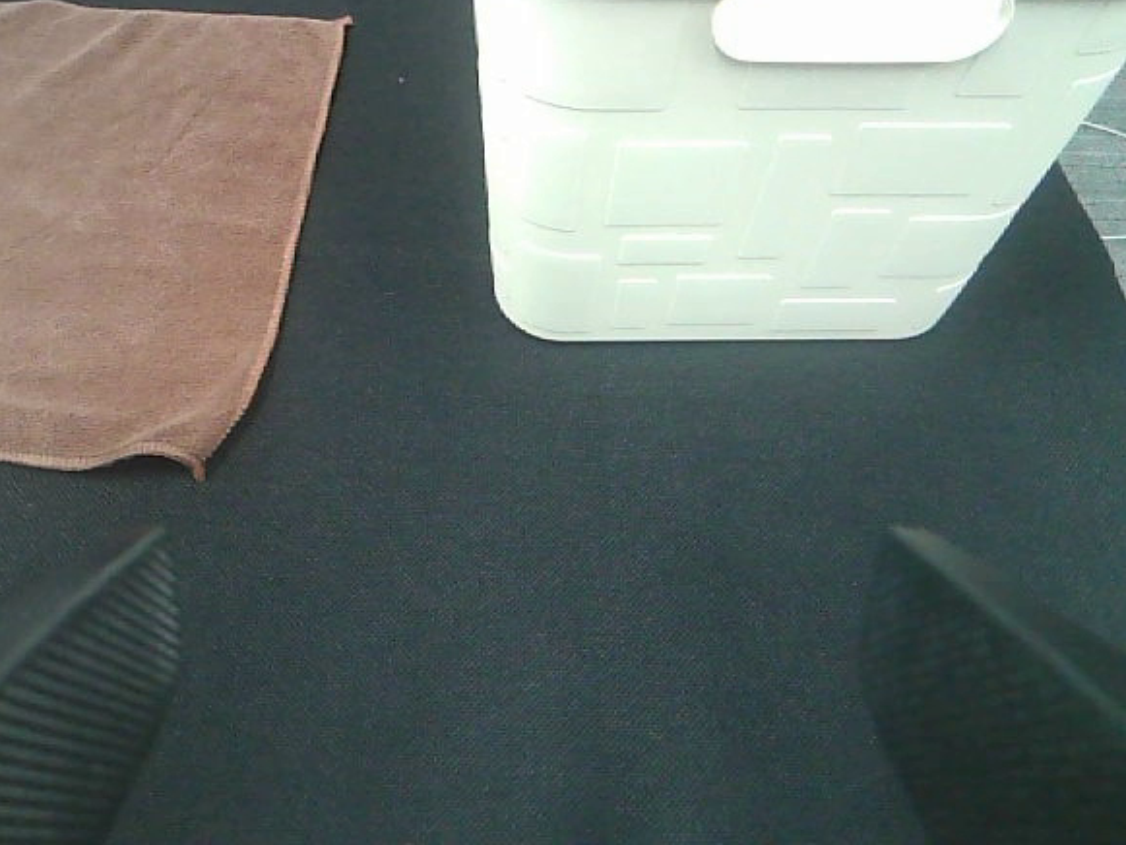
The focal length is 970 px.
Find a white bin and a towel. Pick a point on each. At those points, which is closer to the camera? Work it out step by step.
White bin: pixel (774, 169), depth ≈ 35.3 cm
Towel: pixel (97, 227), depth ≈ 49.1 cm
Compare the depths: 35.3 < 49.1
Closer to the camera: white bin
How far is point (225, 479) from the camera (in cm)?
40.7
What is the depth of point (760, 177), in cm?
35.6
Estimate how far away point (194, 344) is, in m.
0.449
